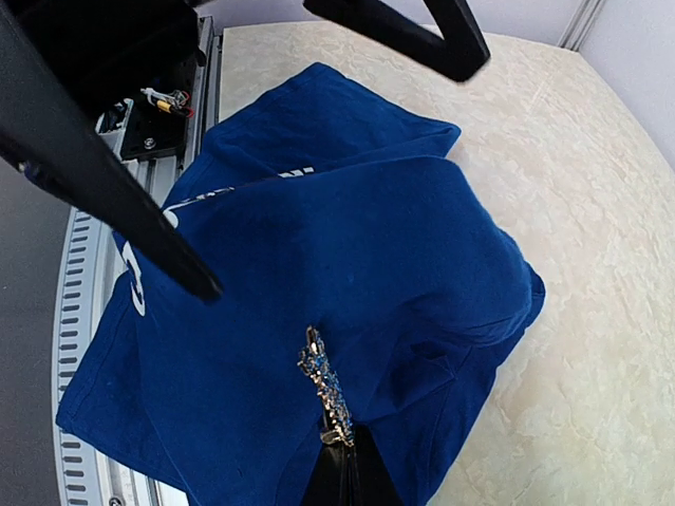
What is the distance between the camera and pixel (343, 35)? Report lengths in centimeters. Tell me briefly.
45.2 centimetres or so.

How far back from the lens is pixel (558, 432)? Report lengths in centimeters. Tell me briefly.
It's roughly 22.6 centimetres from the lens.

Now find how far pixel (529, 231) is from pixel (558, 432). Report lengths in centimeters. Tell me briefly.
It comes to 18.7 centimetres.

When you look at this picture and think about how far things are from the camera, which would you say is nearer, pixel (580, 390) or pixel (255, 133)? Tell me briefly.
Pixel (580, 390) is closer.

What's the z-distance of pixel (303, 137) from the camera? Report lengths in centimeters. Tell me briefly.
Roughly 33.3 centimetres from the viewpoint.

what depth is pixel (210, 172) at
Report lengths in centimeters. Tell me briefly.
About 29.9 centimetres from the camera.

